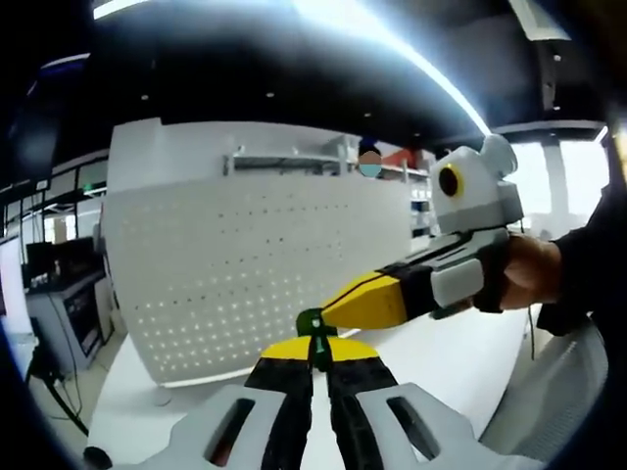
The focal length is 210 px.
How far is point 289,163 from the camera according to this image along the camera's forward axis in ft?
8.662

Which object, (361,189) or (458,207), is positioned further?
(361,189)

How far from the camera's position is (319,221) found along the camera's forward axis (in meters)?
0.408

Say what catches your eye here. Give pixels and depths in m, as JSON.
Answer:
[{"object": "white table", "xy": [441, 362], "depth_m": 0.295}]

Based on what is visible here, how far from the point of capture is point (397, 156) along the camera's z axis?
4112 mm

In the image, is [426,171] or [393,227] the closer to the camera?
[393,227]

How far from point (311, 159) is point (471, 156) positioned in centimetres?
265.6

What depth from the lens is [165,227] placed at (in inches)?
10.30

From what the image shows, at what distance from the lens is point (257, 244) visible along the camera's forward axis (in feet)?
1.132

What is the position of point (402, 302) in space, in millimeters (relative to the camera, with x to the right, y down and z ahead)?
(45, 33, 100)

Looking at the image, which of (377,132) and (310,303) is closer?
(310,303)

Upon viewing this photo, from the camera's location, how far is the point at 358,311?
0.106m

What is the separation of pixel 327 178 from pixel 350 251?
0.163m

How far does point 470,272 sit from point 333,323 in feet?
0.271

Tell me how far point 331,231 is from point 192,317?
313 mm

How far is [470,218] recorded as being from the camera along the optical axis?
12.2 centimetres

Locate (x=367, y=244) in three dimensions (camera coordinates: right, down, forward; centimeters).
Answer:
(12.0, 1.2, 48.0)

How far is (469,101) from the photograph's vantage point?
2114 mm
